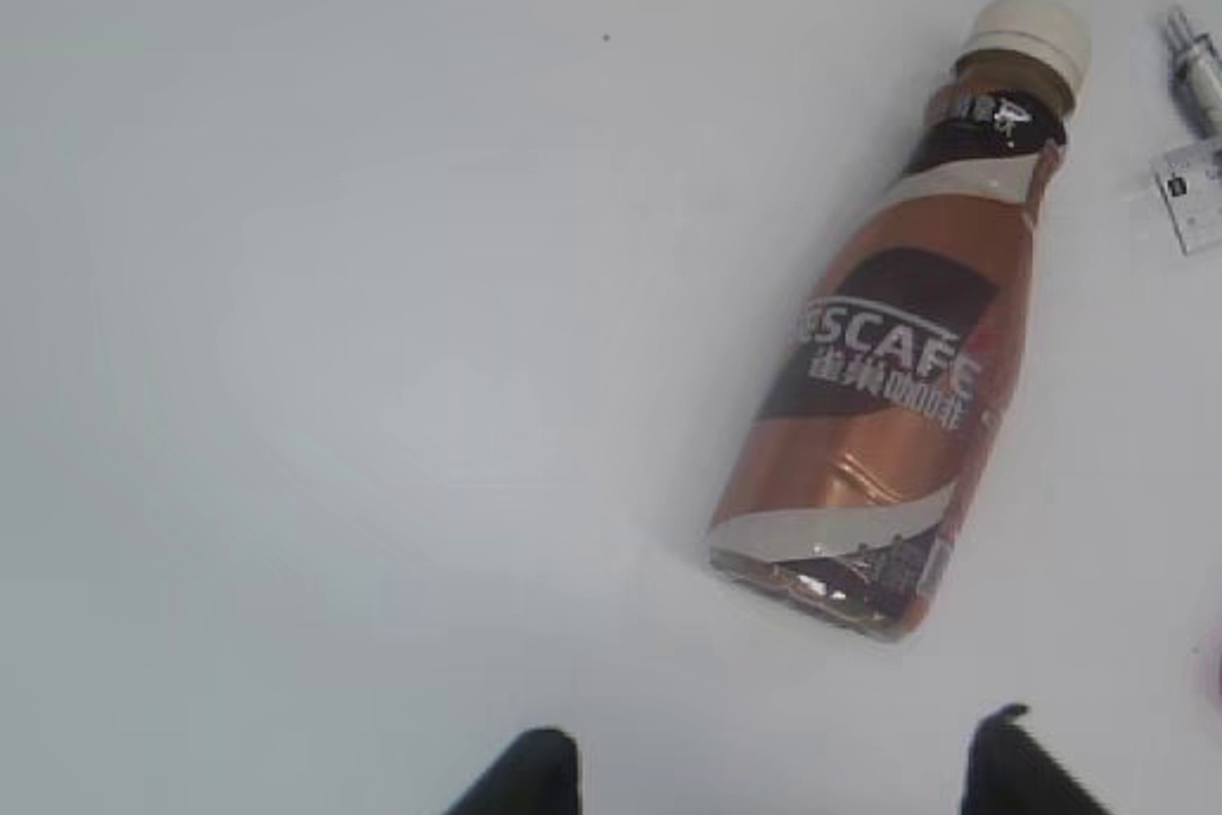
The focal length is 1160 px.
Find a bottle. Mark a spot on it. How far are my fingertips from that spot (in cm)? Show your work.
Where the fingertips would meet: pixel (774, 810), depth ≈ 12.0 cm
Bottle: pixel (853, 482), depth ≈ 26.3 cm
Ahead = object depth − fingertip depth = 26.3 − 12.0 = 14.3 cm
Right of the fingertips ≈ 2.1 cm
Down from the fingertips ≈ -3.7 cm
Distance = √(ahead² + right² + down²) = √(14.3² + 2.1² + (-3.7)²) = 14.9 cm
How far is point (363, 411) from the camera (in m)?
0.304
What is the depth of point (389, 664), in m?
0.301
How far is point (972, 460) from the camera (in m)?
0.280
